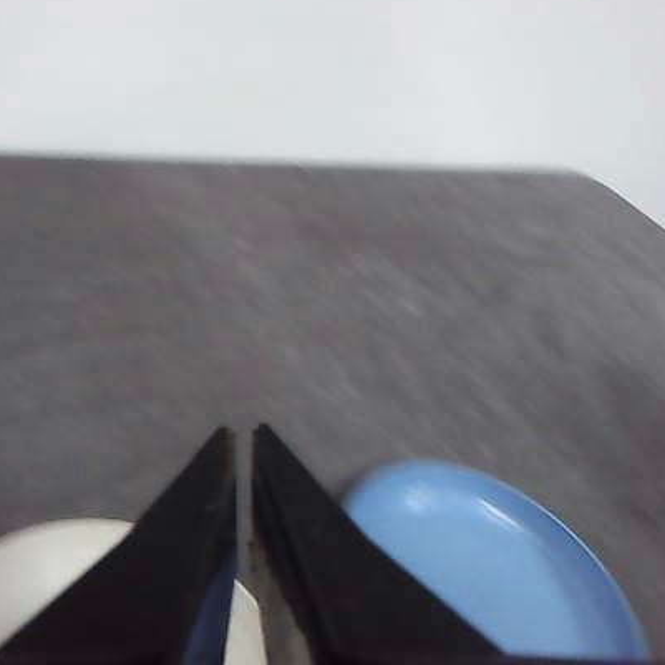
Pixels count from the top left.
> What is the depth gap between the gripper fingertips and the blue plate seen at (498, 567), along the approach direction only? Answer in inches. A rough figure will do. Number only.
12
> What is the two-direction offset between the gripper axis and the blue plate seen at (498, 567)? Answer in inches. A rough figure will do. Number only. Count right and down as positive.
(7, 11)
